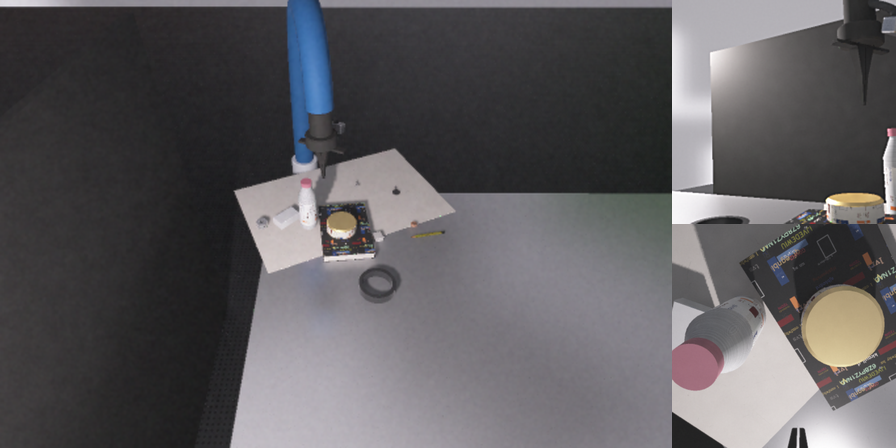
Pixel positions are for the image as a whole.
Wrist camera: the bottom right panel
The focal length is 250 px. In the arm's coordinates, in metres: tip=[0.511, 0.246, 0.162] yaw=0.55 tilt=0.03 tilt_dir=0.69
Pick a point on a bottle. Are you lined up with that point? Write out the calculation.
Bottle: at (717, 342)
Going straight down, the gripper lands at: (796, 332)
Offset right in the image ≈ -0.053 m
Offset up in the image ≈ 0.023 m (measured parallel to the ground, though from here the point appears below the landing spot)
Image right, in the arm's axes = (cos(yaw), sin(yaw)) = (cos(0.55), sin(0.55)) = (0.853, 0.523)
Image up, in the arm's axes = (-sin(yaw), cos(yaw)) = (-0.523, 0.853)
Move = offset right × image right + offset up × image up = -0.053 × (0.853, 0.523) + 0.023 × (-0.523, 0.853) = (-0.057, -0.008) m
New position = tip + move = (0.511, 0.246) + (-0.057, -0.008) = (0.454, 0.238) m
Length of the move = √((-0.057)² + (-0.008)²) = 0.058 m
Lined up (within 0.02 m)? 0.058 ≥ 0.02, so no
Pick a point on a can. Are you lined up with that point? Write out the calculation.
Can: at (842, 325)
Going straight down, the gripper lands at: (796, 332)
Offset right in the image ≈ 0.046 m
Offset up in the image ≈ 0.018 m
Image right, in the arm's axes = (cos(yaw), sin(yaw)) = (cos(0.55), sin(0.55)) = (0.853, 0.523)
Image up, in the arm's axes = (-sin(yaw), cos(yaw)) = (-0.523, 0.853)
Move = offset right × image right + offset up × image up = 0.046 × (0.853, 0.523) + 0.018 × (-0.523, 0.853) = (0.030, 0.039) m
New position = tip + move = (0.511, 0.246) + (0.030, 0.039) = (0.541, 0.285) m
Length of the move = √(0.030² + 0.039²) = 0.049 m
Lined up (within 0.02 m)? 0.049 ≥ 0.02, so no
